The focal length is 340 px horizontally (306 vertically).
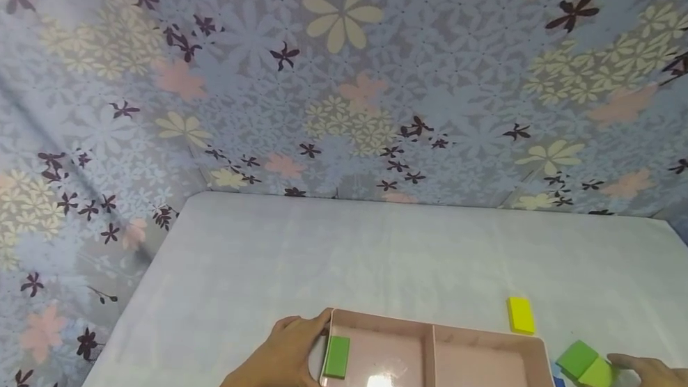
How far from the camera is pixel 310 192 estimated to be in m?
0.74

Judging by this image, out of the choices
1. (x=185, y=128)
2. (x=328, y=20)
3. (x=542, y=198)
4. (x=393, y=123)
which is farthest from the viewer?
(x=542, y=198)

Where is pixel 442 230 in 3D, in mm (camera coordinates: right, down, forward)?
(199, 84, 696)

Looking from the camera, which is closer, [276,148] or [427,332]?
[427,332]

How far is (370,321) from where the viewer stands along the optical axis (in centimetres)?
51.7

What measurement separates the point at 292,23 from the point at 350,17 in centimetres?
7.1

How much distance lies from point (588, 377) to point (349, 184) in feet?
1.63

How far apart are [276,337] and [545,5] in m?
0.54

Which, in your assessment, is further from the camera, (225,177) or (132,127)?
(225,177)

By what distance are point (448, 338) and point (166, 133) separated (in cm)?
61.6

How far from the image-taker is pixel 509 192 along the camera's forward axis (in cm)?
69.8

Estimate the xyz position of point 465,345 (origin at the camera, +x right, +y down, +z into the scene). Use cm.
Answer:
(18.0, 25.1, 50.2)

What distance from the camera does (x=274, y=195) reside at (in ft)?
2.47

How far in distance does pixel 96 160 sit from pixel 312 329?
45.9 cm

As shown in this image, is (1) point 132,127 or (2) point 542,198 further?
(2) point 542,198

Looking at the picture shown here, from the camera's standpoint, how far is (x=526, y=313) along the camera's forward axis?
0.56 meters

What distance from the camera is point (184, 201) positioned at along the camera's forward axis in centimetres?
73.6

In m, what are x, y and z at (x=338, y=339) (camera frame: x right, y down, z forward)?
(-0.009, 0.247, 0.498)

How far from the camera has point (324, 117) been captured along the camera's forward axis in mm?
534

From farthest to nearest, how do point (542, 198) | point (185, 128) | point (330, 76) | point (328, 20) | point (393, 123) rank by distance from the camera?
point (542, 198)
point (185, 128)
point (393, 123)
point (330, 76)
point (328, 20)

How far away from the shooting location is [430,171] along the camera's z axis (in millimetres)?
636

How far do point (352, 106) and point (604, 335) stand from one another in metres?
0.55

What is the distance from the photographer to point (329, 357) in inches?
18.86
